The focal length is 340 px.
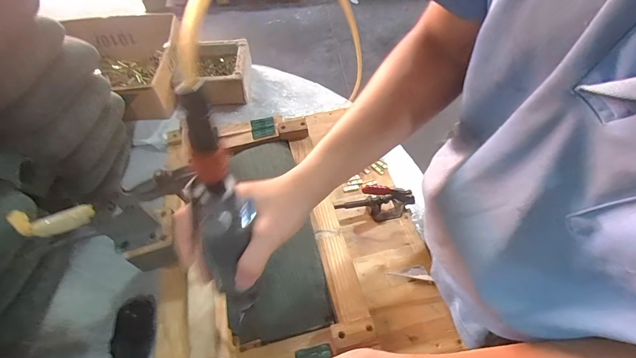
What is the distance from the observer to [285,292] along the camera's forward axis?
497mm

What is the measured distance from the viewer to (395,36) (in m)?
2.491

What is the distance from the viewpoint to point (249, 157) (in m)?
0.671

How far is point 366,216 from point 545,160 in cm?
40.6

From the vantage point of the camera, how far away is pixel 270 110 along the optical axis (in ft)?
2.733

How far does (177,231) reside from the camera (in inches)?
12.57

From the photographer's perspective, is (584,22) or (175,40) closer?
(584,22)

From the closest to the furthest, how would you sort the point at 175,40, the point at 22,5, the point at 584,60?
1. the point at 584,60
2. the point at 22,5
3. the point at 175,40

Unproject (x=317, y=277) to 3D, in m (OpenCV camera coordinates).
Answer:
(-0.001, 0.142, 0.493)

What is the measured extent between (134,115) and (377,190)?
564mm

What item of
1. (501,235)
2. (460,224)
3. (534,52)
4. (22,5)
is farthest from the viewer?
(22,5)

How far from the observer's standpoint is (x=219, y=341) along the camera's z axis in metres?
0.406

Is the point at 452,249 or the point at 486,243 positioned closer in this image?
the point at 486,243

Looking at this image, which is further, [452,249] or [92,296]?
[92,296]

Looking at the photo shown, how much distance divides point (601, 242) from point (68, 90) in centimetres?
66.4

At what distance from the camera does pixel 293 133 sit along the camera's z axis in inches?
27.14

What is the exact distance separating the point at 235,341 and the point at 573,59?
1.538 ft

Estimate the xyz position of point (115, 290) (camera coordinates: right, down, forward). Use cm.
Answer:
(-33.7, 18.6, 57.1)

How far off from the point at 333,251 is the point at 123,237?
313 mm

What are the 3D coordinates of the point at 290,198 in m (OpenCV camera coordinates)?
(-0.027, 0.019, 0.339)

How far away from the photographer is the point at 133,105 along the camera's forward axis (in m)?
0.739

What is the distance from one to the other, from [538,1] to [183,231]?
0.324 metres

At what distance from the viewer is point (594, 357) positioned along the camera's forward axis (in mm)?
281
